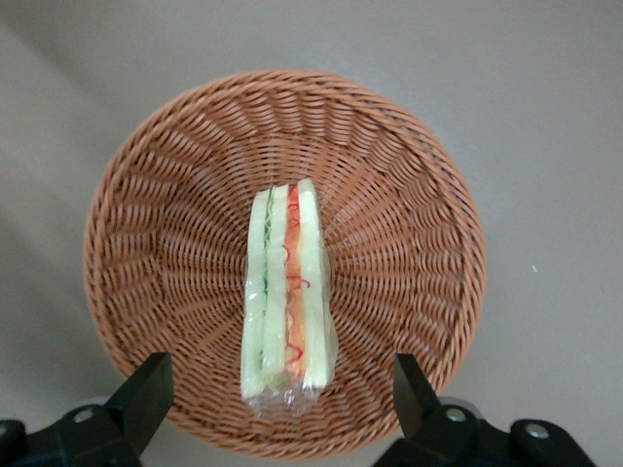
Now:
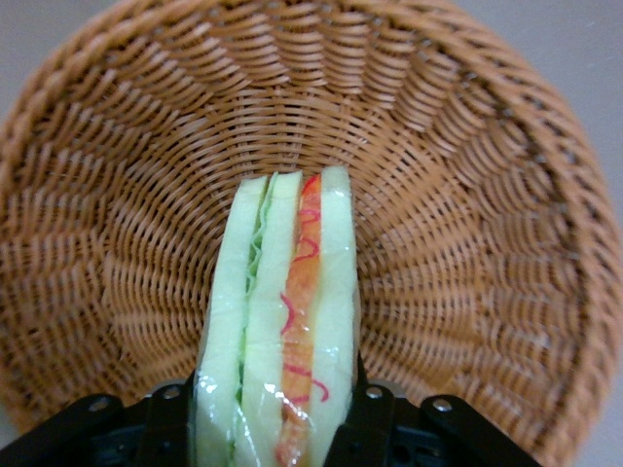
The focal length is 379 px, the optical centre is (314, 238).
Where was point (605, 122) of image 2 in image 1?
[459, 113]
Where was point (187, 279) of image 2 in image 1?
[219, 272]
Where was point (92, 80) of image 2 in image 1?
[142, 161]
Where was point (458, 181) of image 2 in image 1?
[375, 170]
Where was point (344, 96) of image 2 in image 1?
[293, 134]
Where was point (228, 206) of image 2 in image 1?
[235, 219]
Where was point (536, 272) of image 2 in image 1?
[432, 215]
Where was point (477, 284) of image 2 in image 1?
[406, 232]
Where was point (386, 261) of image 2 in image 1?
[343, 230]
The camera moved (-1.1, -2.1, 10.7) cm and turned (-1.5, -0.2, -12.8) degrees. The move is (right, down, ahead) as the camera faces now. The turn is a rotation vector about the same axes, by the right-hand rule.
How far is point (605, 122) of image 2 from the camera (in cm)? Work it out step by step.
In image 1: (459, 113)
Lens distortion: small
Without the rotation = (459, 113) rotated by (1.5, 0.2, 12.8) degrees = (487, 138)
Shift in x = 487 - 605 = -118 px
Pixels from centre = 487 - 314 = 173 px
Depth = (focal length * move right - pixels from centre * move ahead) / shift = (379 * (-1.1) - 173 * 10.7) / (-118) = (-416.9 - 1851.1) / (-118) = -2268 / (-118) = 19.2 cm
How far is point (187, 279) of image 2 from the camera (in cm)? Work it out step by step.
In image 1: (219, 272)
Lens distortion: small
Without the rotation = (219, 272) rotated by (1.5, 0.2, 12.8) degrees = (216, 240)
Shift in y = 240 - 279 = -39 px
Pixels from centre = 240 - 238 = 2 px
Depth = (focal length * move down - pixels from centre * move ahead) / shift = (379 * (-2.1) - 2 * 10.7) / (-39) = (-795.9 - 21.4) / (-39) = -817.3 / (-39) = 21.0 cm
